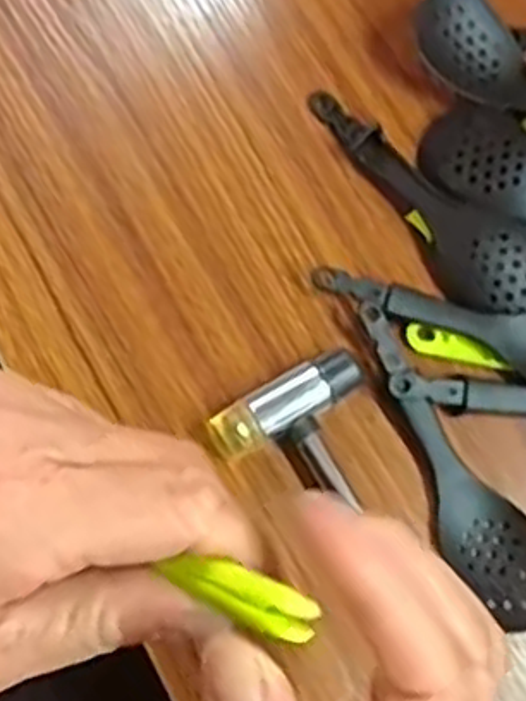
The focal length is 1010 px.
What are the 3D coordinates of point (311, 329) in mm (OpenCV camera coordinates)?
(19, -8, 397)

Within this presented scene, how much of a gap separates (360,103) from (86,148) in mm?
115

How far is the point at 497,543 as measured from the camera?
37.9 cm

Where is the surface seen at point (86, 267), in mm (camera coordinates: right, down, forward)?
(-70, -33, 399)

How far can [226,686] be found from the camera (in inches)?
8.91

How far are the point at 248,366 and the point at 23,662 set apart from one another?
0.165m

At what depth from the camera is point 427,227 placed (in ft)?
1.339

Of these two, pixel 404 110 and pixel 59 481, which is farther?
pixel 404 110

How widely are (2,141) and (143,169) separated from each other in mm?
59

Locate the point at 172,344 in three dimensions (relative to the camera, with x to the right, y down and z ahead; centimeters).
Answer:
(-3.5, -0.2, 39.3)

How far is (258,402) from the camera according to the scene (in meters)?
0.374

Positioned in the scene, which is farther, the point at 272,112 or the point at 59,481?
the point at 272,112

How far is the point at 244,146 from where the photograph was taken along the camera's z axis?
41.7 cm

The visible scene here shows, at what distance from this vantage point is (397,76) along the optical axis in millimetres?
429

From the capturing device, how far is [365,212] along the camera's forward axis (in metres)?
0.414

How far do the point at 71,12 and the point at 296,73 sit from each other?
9.9 centimetres

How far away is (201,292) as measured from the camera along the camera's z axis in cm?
40.0

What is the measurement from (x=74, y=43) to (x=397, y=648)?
0.979ft

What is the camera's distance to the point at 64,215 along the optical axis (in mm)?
405

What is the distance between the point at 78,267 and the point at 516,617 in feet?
0.693
